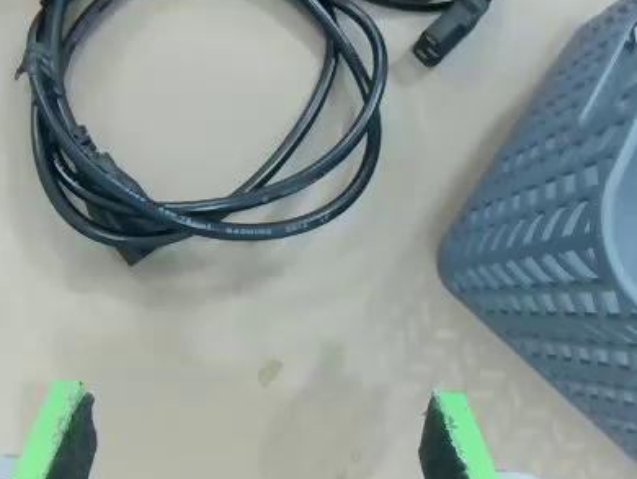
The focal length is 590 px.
Q: Please report the distance between the lens and pixel (x=5, y=152).
A: Around 23.1 centimeters.
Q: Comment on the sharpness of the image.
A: The image is somewhat soft and grainy, though the main objects are still easy to make out.
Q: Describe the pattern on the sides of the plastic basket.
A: The sides have rows of small slanted, roughly rectangular openings forming a lattice.
Q: Work out which of pixel (x=165, y=25) and the coil located at (x=216, y=226) is closer to the camera.
A: The coil located at (x=216, y=226) is nearer the lens.
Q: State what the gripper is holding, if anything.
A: Nothing; it's empty.
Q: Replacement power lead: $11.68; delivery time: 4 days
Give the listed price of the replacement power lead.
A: $11.68
Q: At what distance from the camera does pixel (x=44, y=303) appear?
A: 23.0 centimeters from the camera.
